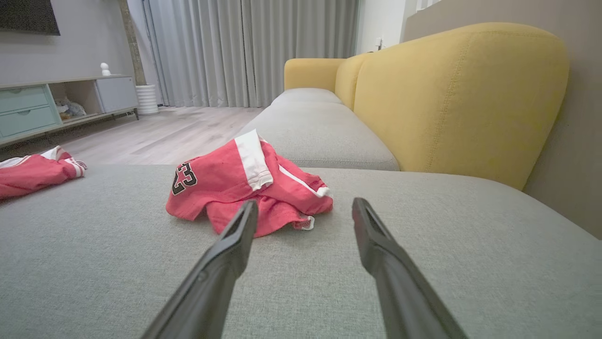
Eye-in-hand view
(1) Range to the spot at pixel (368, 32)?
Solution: 248.9 cm
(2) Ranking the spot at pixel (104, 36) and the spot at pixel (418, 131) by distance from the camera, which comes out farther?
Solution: The spot at pixel (104, 36)
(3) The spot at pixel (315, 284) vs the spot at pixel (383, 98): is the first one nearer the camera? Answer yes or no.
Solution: Yes
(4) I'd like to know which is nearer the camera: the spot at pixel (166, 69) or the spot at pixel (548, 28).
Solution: The spot at pixel (548, 28)
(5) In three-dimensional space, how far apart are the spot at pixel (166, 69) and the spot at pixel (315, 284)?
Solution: 422.7 cm
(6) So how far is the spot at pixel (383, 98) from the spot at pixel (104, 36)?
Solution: 330.8 cm
